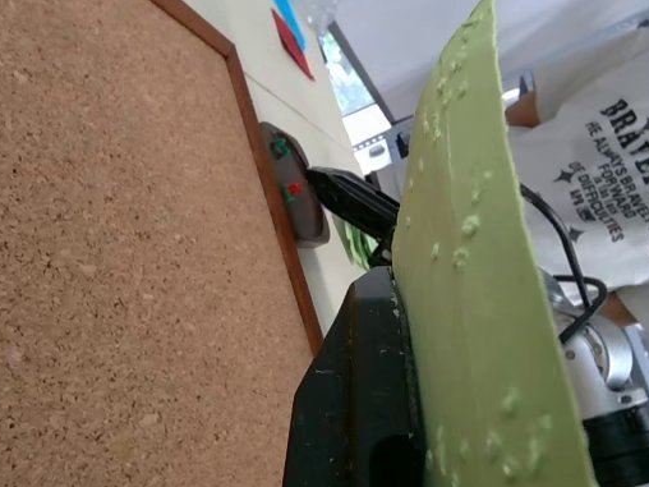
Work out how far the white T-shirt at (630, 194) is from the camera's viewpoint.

0.74 meters

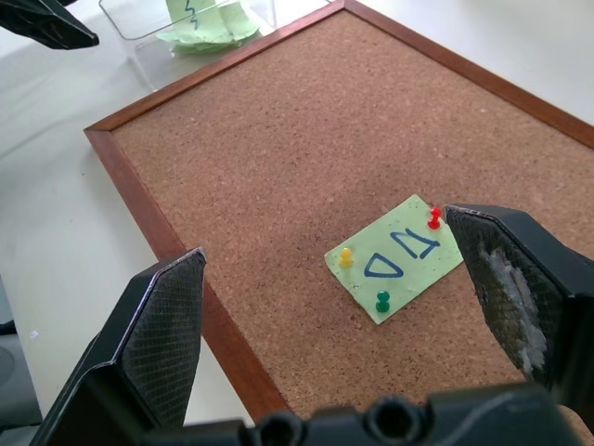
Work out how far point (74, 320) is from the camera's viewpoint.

0.22 meters

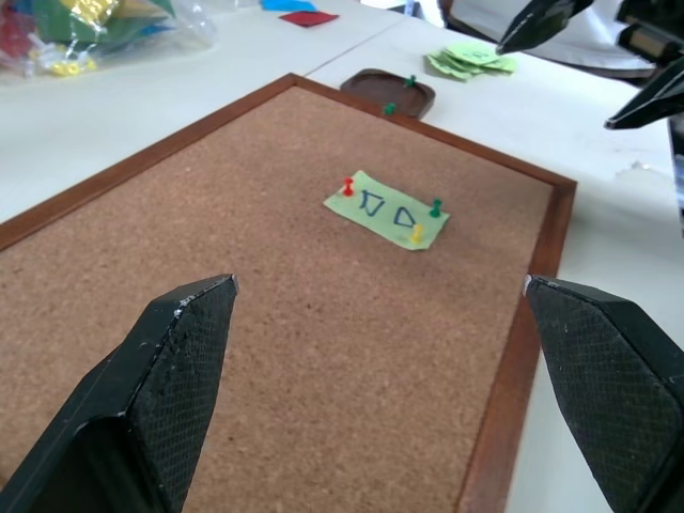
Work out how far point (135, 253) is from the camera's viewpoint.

0.23 meters

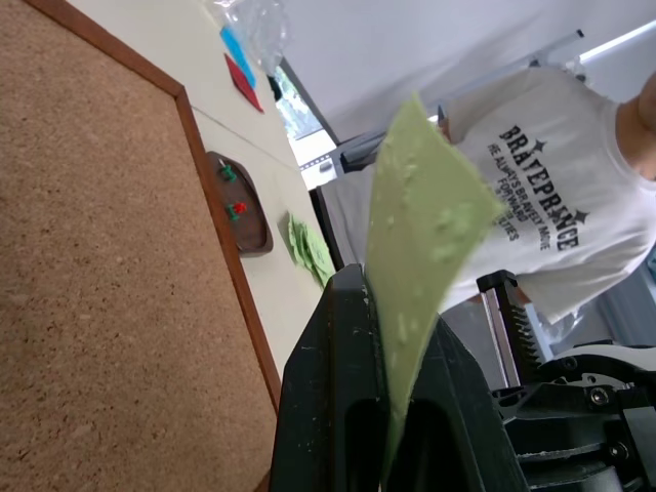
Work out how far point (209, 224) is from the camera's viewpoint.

0.28 meters

